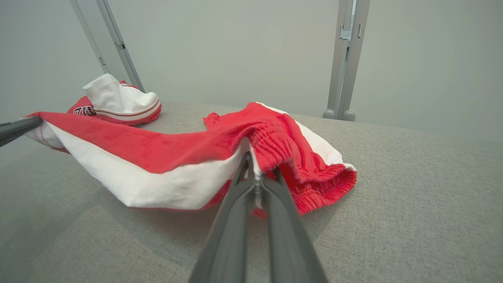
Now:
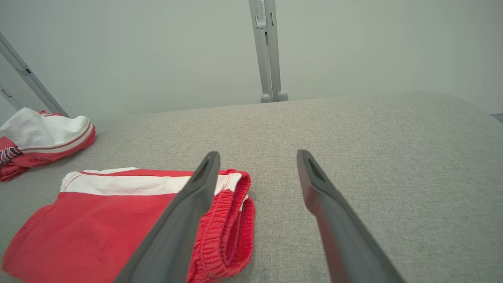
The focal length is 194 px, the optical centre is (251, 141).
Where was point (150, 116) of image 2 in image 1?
[210, 106]
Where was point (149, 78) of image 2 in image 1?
[219, 72]
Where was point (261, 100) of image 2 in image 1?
[324, 114]
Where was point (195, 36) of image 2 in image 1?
[272, 38]
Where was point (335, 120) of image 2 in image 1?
[423, 160]
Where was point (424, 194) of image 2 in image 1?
out of view
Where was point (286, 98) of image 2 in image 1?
[352, 119]
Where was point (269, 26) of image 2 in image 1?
[354, 39]
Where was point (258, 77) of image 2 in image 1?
[327, 90]
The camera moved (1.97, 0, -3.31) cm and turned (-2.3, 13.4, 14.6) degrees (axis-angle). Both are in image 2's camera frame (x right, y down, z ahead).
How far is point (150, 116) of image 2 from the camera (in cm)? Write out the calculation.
Same point in image 1: (210, 106)
Lens distortion: small
Without the rotation = (210, 106) rotated by (2.3, -13.4, -14.6) degrees = (150, 113)
Parallax in y = 113 − 116 = -3 px, too small to triangulate
Depth ≈ 50.0 cm
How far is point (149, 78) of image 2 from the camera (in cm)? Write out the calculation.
Same point in image 1: (219, 72)
Lens distortion: small
Without the rotation = (219, 72) rotated by (2.3, -13.4, -14.6) degrees = (149, 75)
Parallax in y = 75 − 78 = -3 px, too small to triangulate
Depth ≈ 75.3 cm
